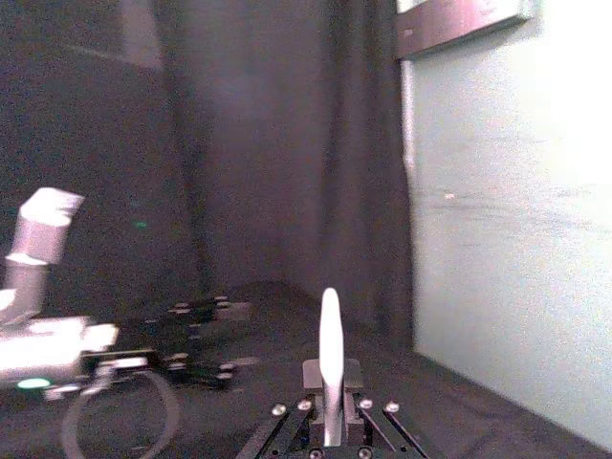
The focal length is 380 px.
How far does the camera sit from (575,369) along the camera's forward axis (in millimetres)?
624

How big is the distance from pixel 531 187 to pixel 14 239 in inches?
35.99

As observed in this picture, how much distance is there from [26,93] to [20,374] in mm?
541

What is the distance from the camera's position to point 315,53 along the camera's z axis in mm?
788

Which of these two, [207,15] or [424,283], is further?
[424,283]

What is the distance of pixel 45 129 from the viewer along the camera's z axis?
25.78 inches

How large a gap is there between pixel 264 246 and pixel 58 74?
0.501 meters

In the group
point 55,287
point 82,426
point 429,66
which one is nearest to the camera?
point 82,426

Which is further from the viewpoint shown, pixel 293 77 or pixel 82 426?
pixel 293 77

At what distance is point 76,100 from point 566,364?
0.967 metres

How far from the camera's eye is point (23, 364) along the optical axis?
303 millimetres

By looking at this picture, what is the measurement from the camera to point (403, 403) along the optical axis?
1.370 feet

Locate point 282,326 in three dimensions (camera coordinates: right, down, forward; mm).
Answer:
(-39, 163, 637)

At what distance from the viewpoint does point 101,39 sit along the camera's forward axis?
2.163 feet

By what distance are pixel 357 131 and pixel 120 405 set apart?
664 mm

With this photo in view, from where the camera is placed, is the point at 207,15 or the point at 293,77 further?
the point at 293,77

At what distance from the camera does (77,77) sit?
2.157 feet

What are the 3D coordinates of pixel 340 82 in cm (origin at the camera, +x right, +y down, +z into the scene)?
(7.6, -31.8, 80.9)

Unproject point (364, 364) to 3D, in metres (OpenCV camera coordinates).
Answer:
(0.078, 0.179, 0.498)

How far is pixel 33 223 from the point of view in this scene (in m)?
0.252

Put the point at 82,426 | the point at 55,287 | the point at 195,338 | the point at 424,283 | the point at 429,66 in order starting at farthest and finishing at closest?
the point at 424,283 > the point at 429,66 > the point at 55,287 > the point at 82,426 > the point at 195,338

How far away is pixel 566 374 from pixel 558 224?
25.9 centimetres

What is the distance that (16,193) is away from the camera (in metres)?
0.657
